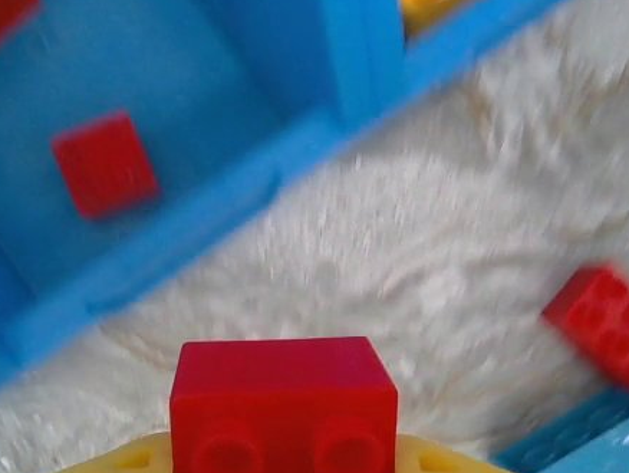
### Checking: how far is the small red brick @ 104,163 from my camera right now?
~20.9cm.

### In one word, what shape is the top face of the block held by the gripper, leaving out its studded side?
Rectangular

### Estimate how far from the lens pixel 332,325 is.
~23.7cm.

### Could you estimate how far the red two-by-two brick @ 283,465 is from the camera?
~7.6cm.

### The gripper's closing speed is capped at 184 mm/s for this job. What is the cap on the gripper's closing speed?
184 mm/s

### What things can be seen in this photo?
Toy bricks, blue containers, pale fuzzy surface, yellow gripper

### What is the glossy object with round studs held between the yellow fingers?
A toy building brick

